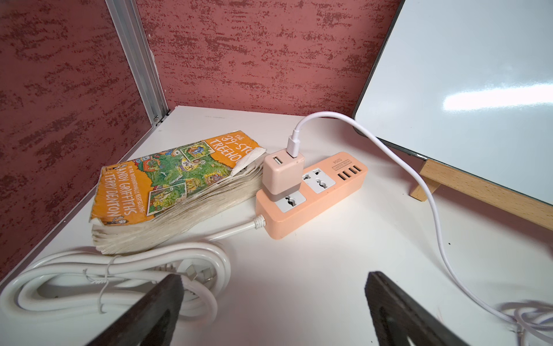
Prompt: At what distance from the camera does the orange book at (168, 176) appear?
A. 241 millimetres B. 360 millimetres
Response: A. 241 millimetres

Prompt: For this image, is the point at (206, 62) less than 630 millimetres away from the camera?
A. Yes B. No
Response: A. Yes

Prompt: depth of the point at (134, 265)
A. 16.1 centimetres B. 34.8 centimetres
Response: A. 16.1 centimetres

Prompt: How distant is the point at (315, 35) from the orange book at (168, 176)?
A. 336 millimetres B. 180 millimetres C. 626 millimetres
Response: A. 336 millimetres

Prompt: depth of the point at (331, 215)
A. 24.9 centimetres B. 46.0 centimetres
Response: A. 24.9 centimetres

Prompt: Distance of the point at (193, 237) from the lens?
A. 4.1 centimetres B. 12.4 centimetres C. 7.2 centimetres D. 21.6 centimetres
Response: D. 21.6 centimetres

